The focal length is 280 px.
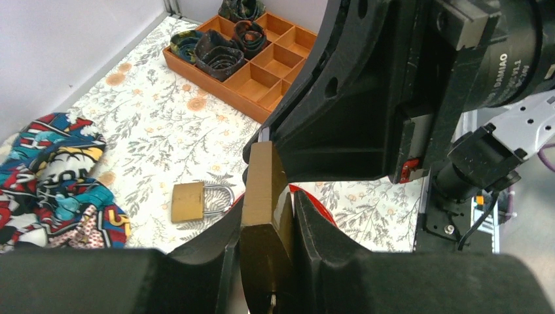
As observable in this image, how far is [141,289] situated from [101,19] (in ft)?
2.473

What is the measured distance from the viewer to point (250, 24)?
2.017 feet

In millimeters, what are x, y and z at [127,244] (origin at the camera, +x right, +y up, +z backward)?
(-234, -130, -431)

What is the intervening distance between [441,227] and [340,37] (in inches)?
17.63

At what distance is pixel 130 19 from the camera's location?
26.74 inches

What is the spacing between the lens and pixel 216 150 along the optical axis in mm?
528

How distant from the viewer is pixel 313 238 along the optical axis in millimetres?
85

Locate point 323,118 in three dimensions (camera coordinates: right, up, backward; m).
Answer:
(0.021, 0.020, -0.135)

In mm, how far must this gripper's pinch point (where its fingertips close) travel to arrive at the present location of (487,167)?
367

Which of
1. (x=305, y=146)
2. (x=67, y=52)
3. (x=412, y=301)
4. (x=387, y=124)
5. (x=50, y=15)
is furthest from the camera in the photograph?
(x=67, y=52)

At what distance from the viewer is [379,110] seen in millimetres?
125

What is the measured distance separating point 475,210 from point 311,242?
0.518m

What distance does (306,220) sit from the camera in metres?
0.101

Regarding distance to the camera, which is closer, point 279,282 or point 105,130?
point 279,282

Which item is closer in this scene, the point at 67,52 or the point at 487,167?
the point at 487,167

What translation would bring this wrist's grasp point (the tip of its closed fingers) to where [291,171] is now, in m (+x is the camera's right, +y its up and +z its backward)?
(0.009, 0.012, -0.013)

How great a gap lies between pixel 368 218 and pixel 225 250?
1.414 feet

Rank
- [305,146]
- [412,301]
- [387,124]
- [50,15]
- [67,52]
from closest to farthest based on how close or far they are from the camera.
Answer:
[412,301] < [387,124] < [305,146] < [50,15] < [67,52]

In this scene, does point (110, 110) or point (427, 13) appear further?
point (110, 110)

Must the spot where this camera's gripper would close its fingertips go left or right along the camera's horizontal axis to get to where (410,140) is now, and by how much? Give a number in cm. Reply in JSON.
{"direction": "right", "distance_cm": 6.0}

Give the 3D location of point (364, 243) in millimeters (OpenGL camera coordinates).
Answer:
(24, -24, -80)

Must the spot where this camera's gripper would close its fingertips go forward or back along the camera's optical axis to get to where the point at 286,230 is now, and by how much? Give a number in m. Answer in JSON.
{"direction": "back", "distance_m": 0.061}

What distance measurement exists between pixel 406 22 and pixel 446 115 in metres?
0.042

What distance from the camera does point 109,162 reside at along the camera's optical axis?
1.658ft

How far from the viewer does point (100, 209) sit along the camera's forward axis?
42.4 centimetres

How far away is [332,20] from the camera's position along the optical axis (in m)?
0.121
